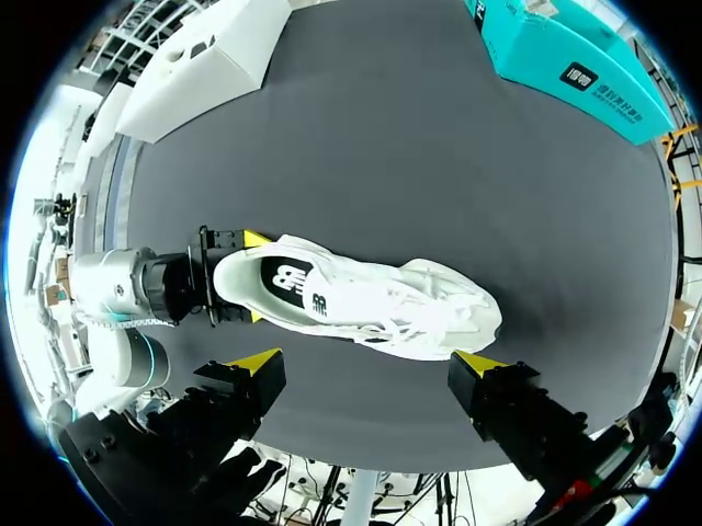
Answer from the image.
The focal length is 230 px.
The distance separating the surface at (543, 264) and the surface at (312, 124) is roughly 37 cm.
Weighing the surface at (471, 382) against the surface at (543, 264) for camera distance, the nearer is the surface at (471, 382).
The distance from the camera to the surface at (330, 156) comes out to 27 cm.
